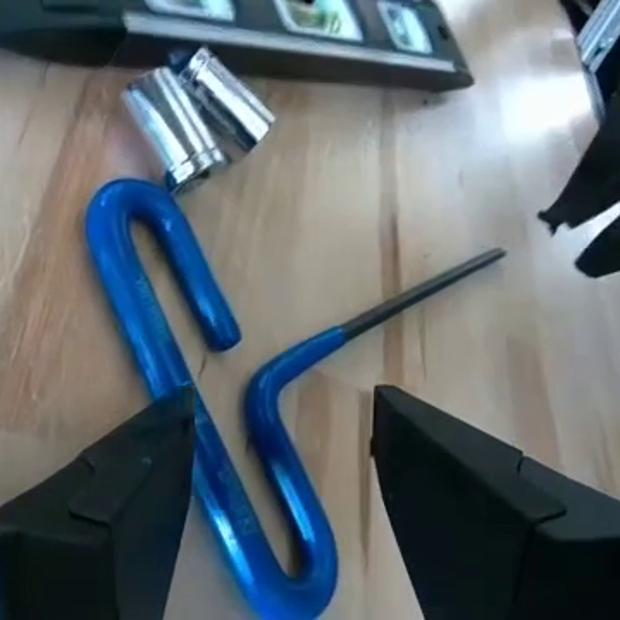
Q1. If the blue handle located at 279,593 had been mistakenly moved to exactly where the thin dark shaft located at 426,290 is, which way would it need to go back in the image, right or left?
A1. left

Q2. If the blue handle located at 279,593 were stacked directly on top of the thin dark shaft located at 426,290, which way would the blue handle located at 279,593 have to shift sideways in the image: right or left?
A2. right

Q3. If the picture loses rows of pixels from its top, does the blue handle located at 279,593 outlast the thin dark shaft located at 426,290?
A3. yes

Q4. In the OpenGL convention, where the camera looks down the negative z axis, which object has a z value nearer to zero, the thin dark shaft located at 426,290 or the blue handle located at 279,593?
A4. the blue handle

